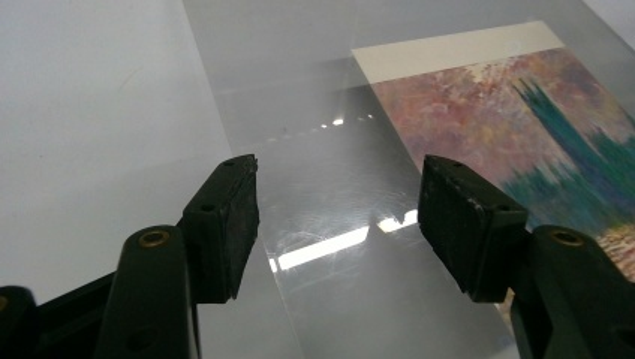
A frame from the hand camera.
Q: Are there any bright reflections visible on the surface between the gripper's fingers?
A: Yes, bright white glare is visible.
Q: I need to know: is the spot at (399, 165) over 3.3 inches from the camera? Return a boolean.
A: True
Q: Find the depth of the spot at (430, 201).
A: 3.8 inches
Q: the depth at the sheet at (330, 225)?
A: 6.0 inches
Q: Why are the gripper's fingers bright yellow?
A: They are black, not yellow.
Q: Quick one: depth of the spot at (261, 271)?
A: 5.5 inches
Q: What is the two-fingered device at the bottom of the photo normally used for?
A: Grasping and holding objects.
